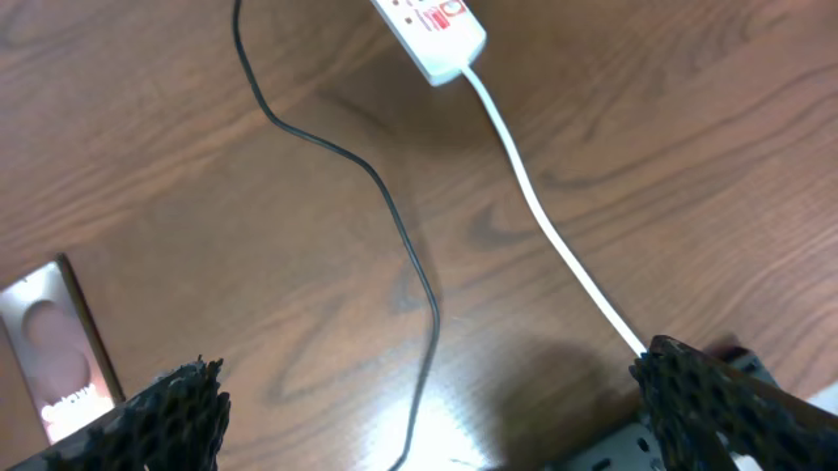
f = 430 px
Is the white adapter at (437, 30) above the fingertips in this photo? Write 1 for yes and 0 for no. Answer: 1
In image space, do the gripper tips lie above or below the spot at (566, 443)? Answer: above
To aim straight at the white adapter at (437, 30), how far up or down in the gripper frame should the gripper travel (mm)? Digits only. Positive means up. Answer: 79
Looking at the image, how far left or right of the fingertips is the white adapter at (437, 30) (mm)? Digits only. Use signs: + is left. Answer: -18
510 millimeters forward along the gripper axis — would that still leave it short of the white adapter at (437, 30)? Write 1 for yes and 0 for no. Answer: 0
